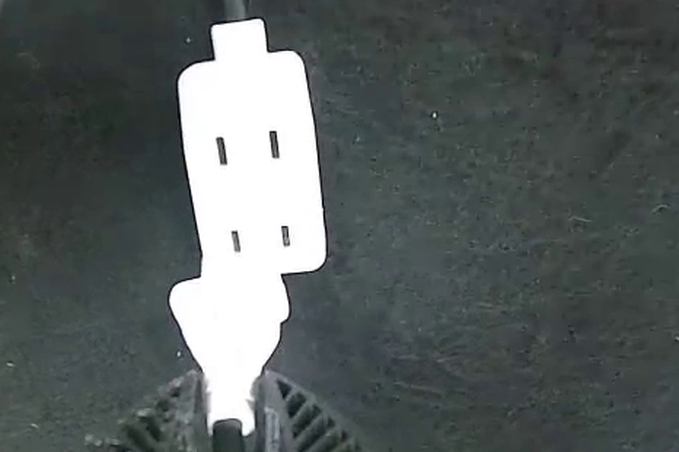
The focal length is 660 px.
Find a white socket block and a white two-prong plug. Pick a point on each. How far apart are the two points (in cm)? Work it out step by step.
White socket block: pixel (249, 145), depth ≈ 14.2 cm
White two-prong plug: pixel (232, 327), depth ≈ 13.8 cm
Offset across the image ≈ 3.9 cm
Depth offset = 14.2 - 13.8 = 0.4 cm
Distance = √(offset across the image² + depth offset²) = √(3.9² + 0.4²) = 3.9 cm
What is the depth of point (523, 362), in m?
0.194
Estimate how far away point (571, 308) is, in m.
0.186
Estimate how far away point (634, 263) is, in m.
0.179
